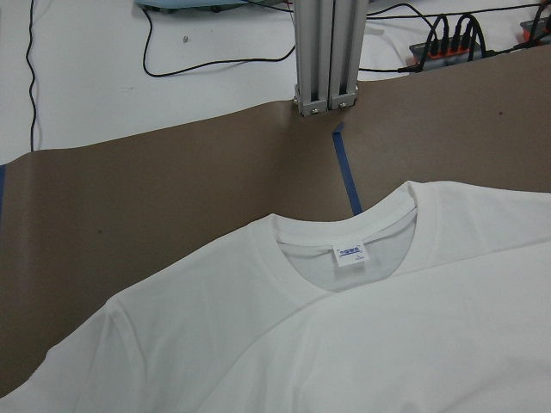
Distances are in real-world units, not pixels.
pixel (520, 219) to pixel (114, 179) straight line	43.7cm.
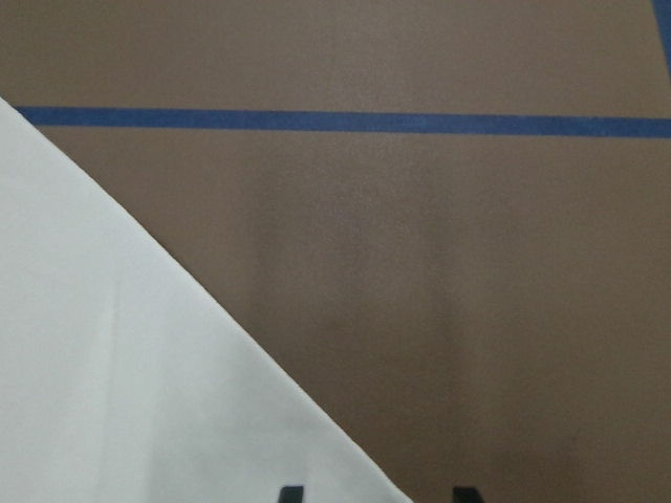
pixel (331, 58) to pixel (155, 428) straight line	17.3cm.
